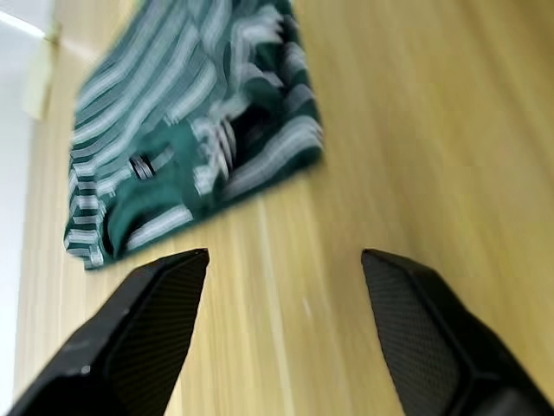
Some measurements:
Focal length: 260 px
Input: What's the camera depth reading for the surface at <394, 162>?
Output: 12.2 centimetres
Input: I need the actual distance from the surface at <394, 162> to the surface at <181, 258>, not the on-screen one.
Output: 10.1 centimetres
Input: Let me check the distance from the surface at <354, 39> to the surface at <406, 174>.
Output: 8.0 centimetres
Input: Check whether the distance from the camera to the surface at <181, 258> exceeds 10 centimetres. (Y/N)
Output: N
